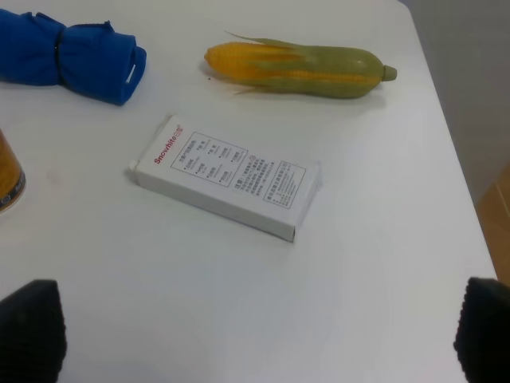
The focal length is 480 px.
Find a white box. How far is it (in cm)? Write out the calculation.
Position in the image: (260, 189)
Edges: (149, 145), (309, 204)
Size in the image = √((309 - 149)² + (204 - 145)²) = 171 px
True size ≈ 15.5 cm
Distance = focal length · true size / size in the image = 480 · 15.5 / 171 = 43.5 cm
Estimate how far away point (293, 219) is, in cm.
40.4
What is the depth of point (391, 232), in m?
0.431
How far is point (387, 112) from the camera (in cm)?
52.0
